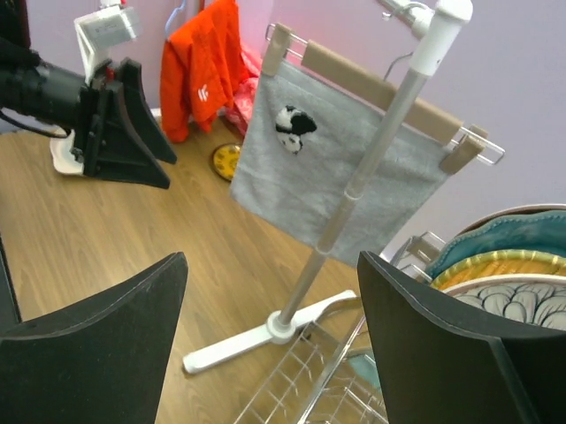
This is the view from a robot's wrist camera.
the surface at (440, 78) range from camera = 66.1 centimetres
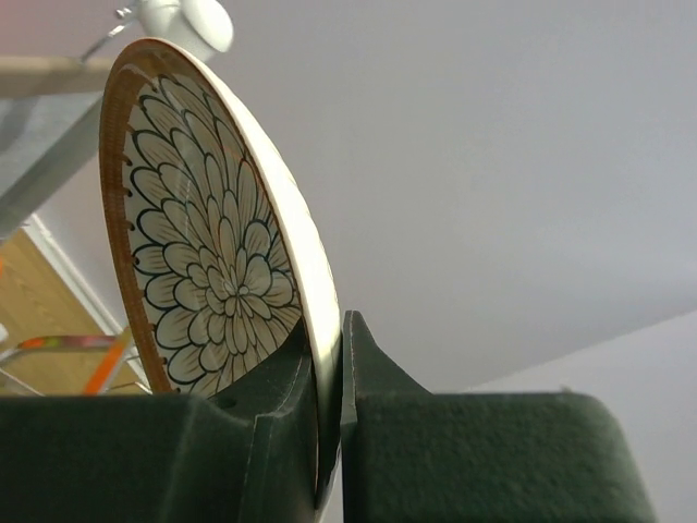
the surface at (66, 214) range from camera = 71.6 centimetres
